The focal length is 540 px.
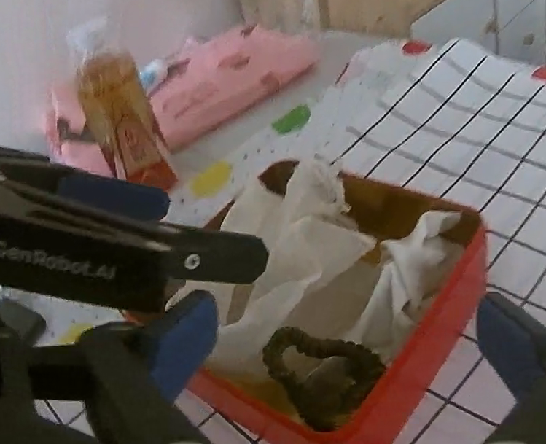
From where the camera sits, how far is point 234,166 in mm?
557

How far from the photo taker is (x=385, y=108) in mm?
545

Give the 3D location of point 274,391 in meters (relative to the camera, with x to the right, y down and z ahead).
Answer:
(-0.001, 0.099, 0.310)

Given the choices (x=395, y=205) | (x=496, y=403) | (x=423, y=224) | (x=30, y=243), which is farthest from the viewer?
(x=395, y=205)

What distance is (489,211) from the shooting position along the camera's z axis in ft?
1.371

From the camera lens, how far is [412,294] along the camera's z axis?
0.316m

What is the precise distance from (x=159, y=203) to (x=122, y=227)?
5.9cm

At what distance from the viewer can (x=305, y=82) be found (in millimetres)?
658

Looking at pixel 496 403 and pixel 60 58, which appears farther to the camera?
pixel 60 58

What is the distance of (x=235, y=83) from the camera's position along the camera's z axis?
2.165 feet

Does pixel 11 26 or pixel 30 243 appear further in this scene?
pixel 11 26

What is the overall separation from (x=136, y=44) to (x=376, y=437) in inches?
28.46

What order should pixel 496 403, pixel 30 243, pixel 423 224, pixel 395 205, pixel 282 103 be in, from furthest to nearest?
pixel 282 103
pixel 395 205
pixel 423 224
pixel 496 403
pixel 30 243

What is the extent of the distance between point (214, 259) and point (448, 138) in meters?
0.383

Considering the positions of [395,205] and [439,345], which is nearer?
[439,345]

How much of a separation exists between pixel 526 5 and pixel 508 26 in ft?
0.349

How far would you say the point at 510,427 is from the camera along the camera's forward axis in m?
0.062

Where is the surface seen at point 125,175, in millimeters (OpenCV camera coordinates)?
(-148, -44, 527)

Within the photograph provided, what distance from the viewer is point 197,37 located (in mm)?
882

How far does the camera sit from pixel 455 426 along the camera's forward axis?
0.962 feet

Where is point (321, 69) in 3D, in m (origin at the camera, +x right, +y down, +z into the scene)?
(0.060, -0.194, 0.675)

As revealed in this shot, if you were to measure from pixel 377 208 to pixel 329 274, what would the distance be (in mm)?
87

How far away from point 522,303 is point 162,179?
0.363 metres
